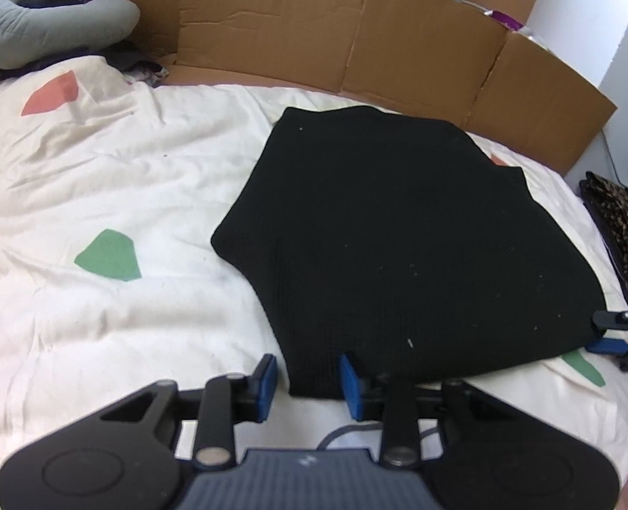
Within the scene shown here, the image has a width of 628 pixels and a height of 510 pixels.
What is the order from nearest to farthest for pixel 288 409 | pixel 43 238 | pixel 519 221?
pixel 288 409
pixel 43 238
pixel 519 221

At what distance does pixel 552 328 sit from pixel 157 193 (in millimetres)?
314

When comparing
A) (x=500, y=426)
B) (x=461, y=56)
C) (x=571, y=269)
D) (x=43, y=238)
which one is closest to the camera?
(x=500, y=426)

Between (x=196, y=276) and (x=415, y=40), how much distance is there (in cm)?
43.9

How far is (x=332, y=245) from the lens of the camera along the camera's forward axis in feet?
0.610

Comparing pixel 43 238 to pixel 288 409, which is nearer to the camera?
pixel 288 409

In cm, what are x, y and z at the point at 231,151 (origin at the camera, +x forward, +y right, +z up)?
(26.5, -7.1, 9.2)

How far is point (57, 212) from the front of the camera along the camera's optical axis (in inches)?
7.21

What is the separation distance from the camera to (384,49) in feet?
1.307

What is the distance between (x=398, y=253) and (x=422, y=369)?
0.235 ft

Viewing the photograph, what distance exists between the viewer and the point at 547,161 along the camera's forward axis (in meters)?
0.442

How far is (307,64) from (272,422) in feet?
1.595

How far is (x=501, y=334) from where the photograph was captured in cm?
16.8

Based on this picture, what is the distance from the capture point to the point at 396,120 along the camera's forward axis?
11.85 inches

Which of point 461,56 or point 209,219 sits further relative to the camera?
point 461,56

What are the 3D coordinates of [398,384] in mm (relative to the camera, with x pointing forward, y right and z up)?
(93, 27, -41)

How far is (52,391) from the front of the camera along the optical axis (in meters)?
0.115

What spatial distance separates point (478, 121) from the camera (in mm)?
437

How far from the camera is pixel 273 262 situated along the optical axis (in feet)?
0.564

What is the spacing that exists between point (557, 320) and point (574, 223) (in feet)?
0.884

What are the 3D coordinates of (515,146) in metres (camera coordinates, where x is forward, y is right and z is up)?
(0.445, 0.341, 0.194)

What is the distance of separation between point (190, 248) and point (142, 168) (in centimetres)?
10.0

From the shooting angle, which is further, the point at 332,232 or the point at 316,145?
the point at 316,145
